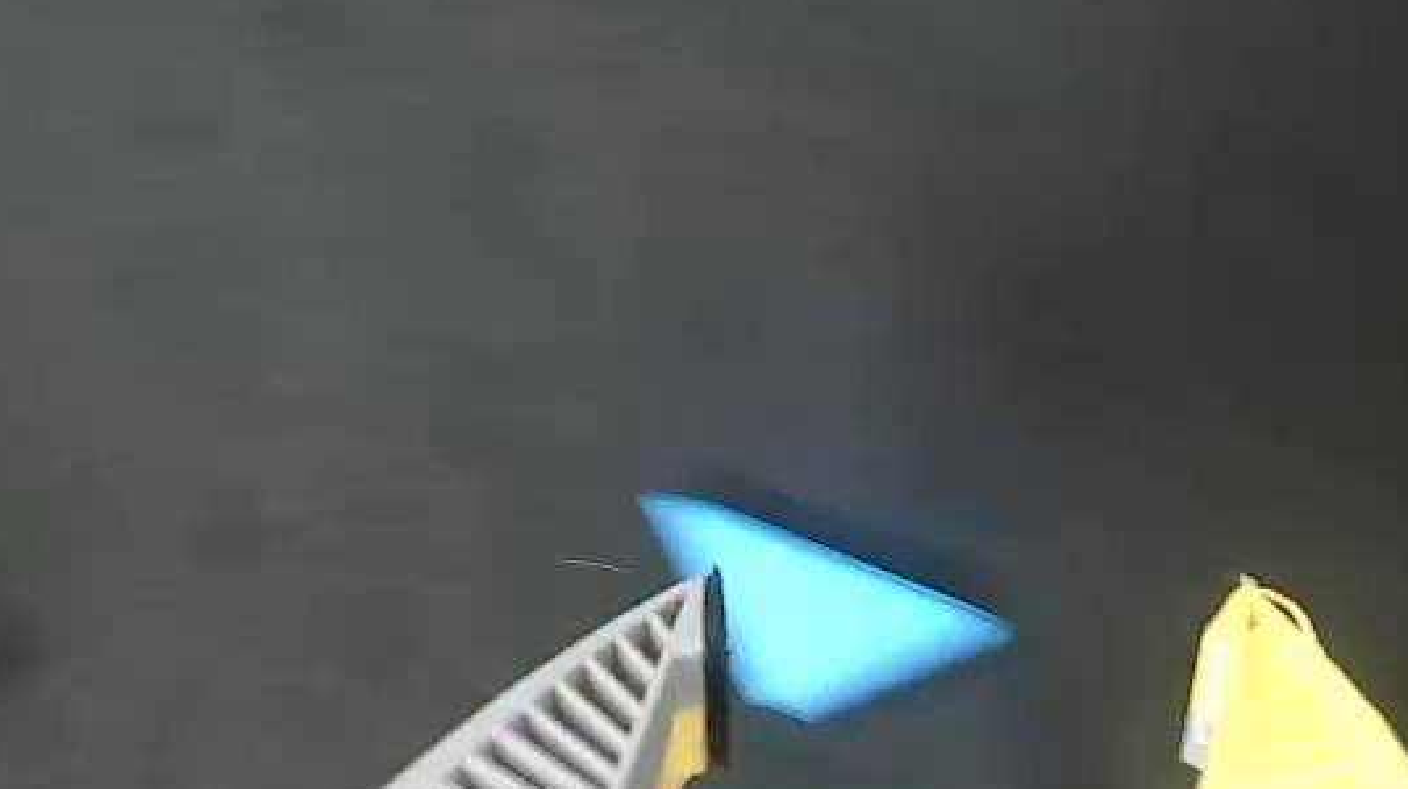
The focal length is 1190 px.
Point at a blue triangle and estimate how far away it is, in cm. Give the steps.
Position in the image: (809, 619)
Endpoints: (768, 708), (832, 547)
Size in pixels = sqrt((832 - 768)**2 + (708 - 547)**2) = 173 px
Physical size ~ 2.4 cm
Distance from the camera = focal length * physical size / size in pixels = 1190 * 2.4 / 173 = 16.5 cm
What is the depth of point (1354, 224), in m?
0.15
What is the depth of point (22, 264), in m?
0.20
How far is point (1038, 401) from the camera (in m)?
0.17
